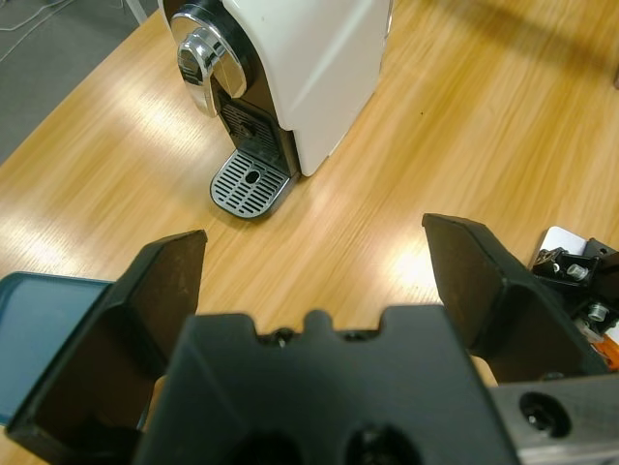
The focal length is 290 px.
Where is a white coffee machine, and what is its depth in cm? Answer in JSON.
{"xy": [284, 70], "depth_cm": 21.7}
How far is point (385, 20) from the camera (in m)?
0.310
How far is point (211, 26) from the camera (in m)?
0.185
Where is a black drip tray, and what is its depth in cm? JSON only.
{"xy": [248, 186], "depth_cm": 34.7}
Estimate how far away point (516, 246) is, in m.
0.329
